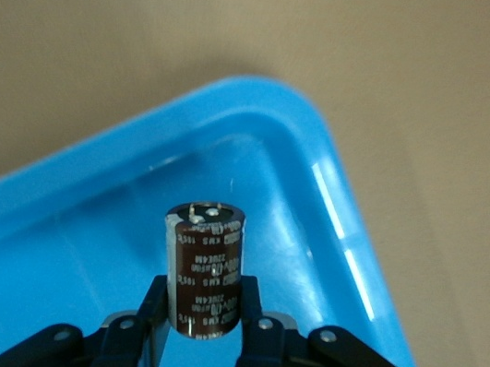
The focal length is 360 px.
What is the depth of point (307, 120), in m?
0.138
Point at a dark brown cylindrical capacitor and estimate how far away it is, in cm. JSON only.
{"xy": [206, 264], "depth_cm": 12.8}
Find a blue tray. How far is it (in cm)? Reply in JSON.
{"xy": [67, 244], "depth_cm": 17.6}
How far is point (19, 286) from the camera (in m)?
0.179
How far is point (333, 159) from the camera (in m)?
0.142
